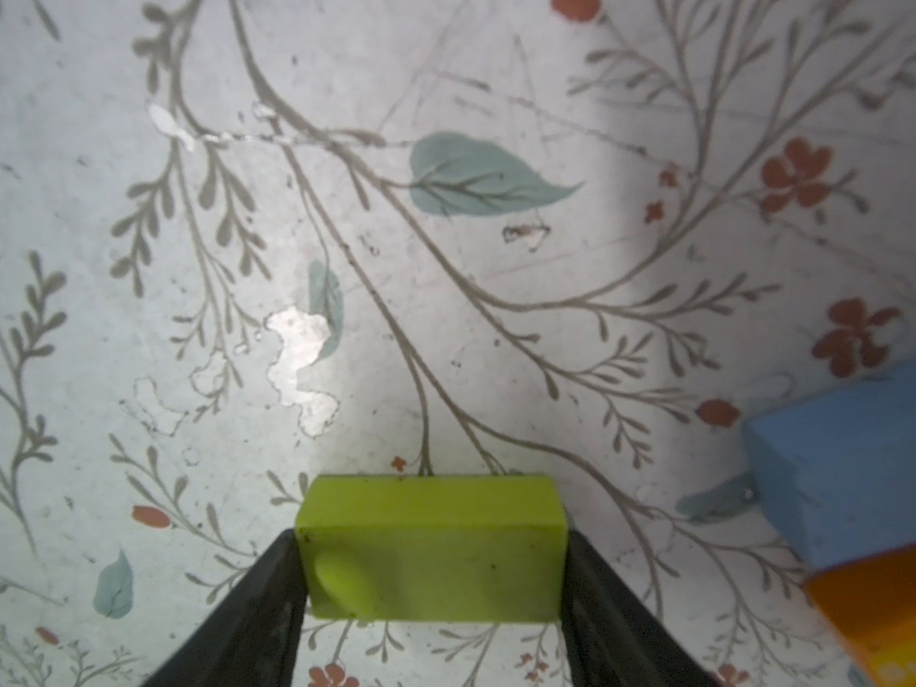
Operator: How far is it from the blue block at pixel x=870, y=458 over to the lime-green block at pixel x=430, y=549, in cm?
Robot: Close to 8.7 centimetres.
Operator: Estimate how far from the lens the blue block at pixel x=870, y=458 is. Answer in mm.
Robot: The depth is 72 millimetres.
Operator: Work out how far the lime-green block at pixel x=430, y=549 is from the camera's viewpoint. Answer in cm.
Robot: It's 8.5 centimetres away.
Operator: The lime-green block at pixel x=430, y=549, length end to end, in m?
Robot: Around 0.059 metres long.
